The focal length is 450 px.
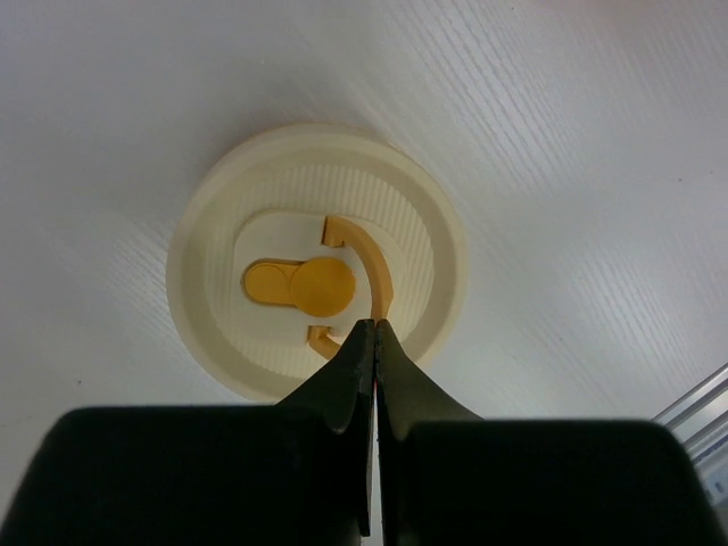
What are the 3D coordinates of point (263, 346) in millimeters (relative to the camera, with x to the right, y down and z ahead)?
(-42, 29, 177)

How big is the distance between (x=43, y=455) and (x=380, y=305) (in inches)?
5.43

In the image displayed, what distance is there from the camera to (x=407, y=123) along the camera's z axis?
8.55 inches

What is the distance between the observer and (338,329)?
17.6 cm

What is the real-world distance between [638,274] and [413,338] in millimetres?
177

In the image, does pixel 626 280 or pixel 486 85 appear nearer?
pixel 486 85

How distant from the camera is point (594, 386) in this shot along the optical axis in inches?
12.00

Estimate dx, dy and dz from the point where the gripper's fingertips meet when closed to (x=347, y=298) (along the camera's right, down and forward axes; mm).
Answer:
(-9, -10, 21)

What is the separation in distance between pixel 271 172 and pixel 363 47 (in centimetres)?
9.0

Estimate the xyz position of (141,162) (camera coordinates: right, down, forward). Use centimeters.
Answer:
(-10.4, -5.1, 20.1)

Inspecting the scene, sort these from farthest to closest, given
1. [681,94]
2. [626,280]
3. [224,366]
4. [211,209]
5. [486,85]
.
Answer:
1. [626,280]
2. [681,94]
3. [486,85]
4. [224,366]
5. [211,209]

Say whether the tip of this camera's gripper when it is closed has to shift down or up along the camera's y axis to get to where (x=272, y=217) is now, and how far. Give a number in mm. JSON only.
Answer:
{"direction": "up", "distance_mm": 39}

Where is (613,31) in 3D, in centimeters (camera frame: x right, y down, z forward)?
(12.2, -12.1, 22.0)

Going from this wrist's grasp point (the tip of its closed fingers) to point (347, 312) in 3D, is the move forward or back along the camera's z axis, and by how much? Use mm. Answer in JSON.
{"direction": "forward", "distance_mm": 24}

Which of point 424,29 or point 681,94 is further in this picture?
point 681,94

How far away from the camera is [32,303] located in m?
0.214

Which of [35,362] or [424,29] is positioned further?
[35,362]

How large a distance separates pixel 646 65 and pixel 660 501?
10.48 inches

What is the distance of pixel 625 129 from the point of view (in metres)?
0.240

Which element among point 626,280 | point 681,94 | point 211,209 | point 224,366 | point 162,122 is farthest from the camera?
point 626,280

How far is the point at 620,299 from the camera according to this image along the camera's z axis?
0.925 ft

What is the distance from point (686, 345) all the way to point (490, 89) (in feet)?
0.764

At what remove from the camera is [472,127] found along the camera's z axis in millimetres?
224

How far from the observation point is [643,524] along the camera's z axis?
0.095 feet

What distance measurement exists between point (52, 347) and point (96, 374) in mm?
25

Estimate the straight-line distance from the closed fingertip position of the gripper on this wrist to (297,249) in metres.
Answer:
0.041

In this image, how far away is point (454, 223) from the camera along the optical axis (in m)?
0.168
